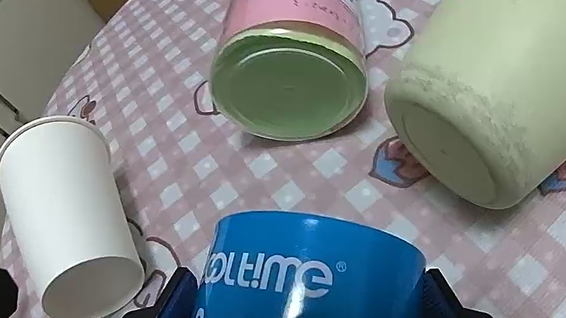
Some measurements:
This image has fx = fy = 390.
If the photo were rotated 90 degrees counterclockwise, would the white paper cup appear above or below the green lid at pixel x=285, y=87?

below

For the white paper cup to come early in a sideways sweep across the picture, which side should the sweep start on, right or left?

left

Suppose the photo is turned upside down. Does the white paper cup end up nearer the top than the green lid?

yes

